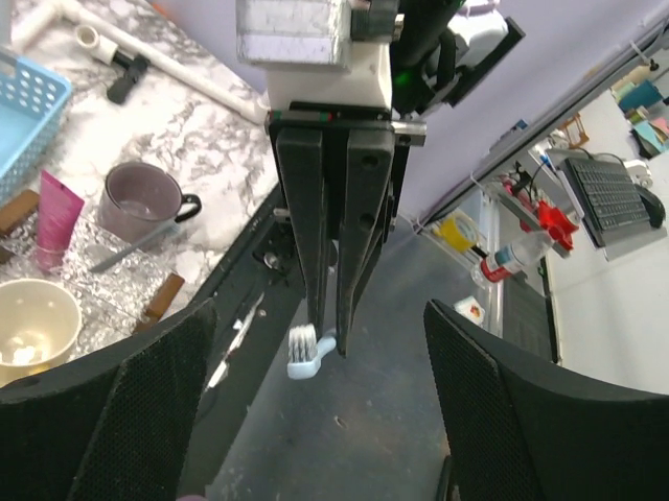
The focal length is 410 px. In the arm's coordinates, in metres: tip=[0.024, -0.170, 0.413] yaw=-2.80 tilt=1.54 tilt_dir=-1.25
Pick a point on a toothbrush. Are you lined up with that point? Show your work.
Toothbrush: pixel (305, 352)
Where the gripper would land if lowered straight down: (111, 475)
Offset right in the picture ≈ -0.002 m
Offset up in the picture ≈ -0.016 m, ignoring height (the point only appears above the landing spot because of the viewpoint)
Picture right, in the arm's axes = (cos(yaw), sin(yaw)) = (cos(-2.80), sin(-2.80)) = (-0.942, -0.335)
Picture up, in the arm's axes = (-sin(yaw), cos(yaw)) = (0.335, -0.942)
Move = offset right × picture right + offset up × picture up = -0.002 × (-0.942, -0.335) + (-0.016) × (0.335, -0.942) = (-0.003, 0.016) m
Goal = tip + move = (0.024, -0.170) + (-0.003, 0.016) = (0.021, -0.154) m
Distance to move = √((-0.003)² + 0.016²) = 0.016 m
Lined up (within 0.02 m)? 0.016 < 0.02, so yes
